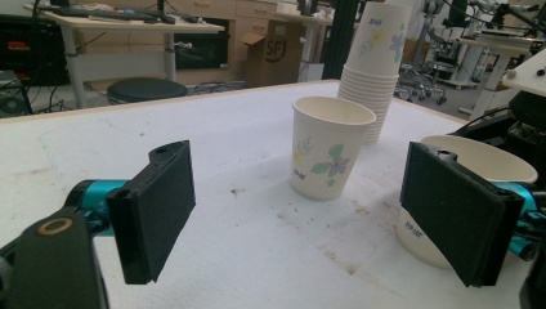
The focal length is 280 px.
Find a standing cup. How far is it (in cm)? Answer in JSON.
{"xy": [329, 148], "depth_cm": 22.9}
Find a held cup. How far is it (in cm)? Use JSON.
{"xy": [480, 151], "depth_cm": 21.2}
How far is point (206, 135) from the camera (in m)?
0.352
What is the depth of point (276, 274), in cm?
18.4
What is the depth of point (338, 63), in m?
1.442
